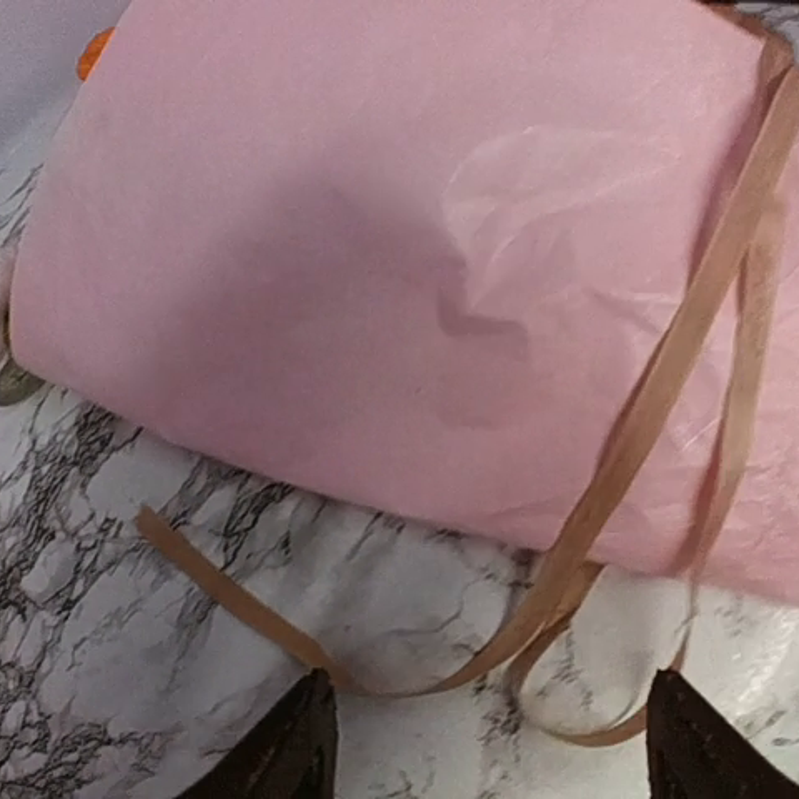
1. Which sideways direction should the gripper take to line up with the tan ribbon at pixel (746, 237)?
right
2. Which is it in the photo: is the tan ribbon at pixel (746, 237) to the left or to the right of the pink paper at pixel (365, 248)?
right
